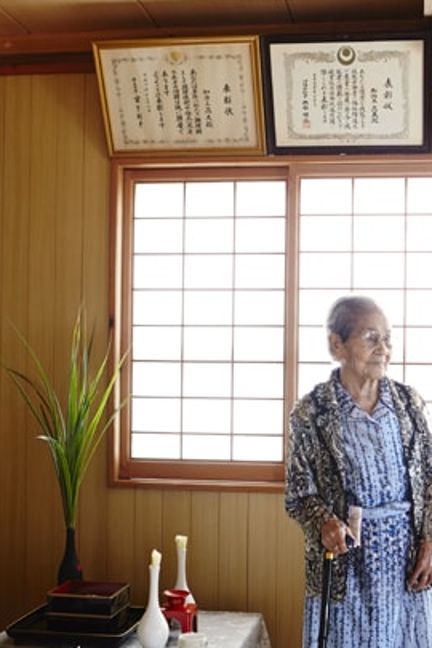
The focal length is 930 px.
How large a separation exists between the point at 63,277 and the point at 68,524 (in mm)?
1084

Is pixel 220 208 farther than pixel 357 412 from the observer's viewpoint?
Yes

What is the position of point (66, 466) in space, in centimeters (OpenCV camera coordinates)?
(-60, 58, 378)

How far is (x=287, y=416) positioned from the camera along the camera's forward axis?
3.97 metres

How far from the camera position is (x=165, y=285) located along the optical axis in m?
4.14

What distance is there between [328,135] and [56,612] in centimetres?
216

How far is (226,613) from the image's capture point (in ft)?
12.2

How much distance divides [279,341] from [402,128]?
1.03 metres

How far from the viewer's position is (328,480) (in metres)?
3.06

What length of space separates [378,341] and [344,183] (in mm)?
1115

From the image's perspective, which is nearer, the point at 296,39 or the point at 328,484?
the point at 328,484

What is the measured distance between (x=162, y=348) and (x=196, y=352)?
152 mm

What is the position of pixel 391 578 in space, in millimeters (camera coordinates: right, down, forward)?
(573, 835, 2978)

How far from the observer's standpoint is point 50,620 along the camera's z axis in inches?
133

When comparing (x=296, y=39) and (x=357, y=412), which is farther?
(x=296, y=39)

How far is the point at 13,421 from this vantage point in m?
4.16

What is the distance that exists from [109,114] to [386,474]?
198cm

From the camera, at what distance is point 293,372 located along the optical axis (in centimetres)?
393

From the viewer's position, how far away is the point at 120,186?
4.10 metres

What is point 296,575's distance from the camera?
3868 millimetres

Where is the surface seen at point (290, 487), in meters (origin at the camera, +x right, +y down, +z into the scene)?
(0.25, 0.55, 3.08)
